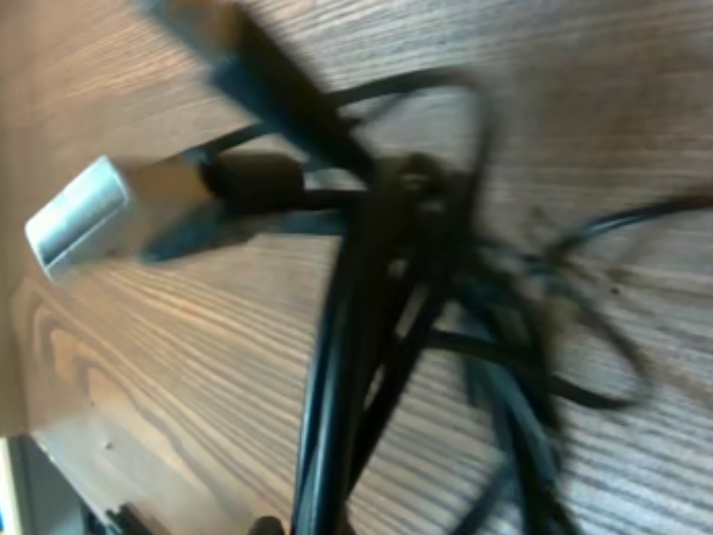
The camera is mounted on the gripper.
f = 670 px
Tell me the distance between the camera and the spot at pixel (193, 533). Round it.
47 centimeters
Compute the depth of the spot at pixel (641, 500) in camera coordinates. Round it.
19 centimeters
Which of the two, the spot at pixel (63, 457) or the spot at pixel (116, 306), is further from the camera?
the spot at pixel (63, 457)
How far back from the lens is the spot at pixel (472, 277)? Round it.
22 centimeters
From the camera, how far is the spot at pixel (703, 155)? Round it.
17 centimeters
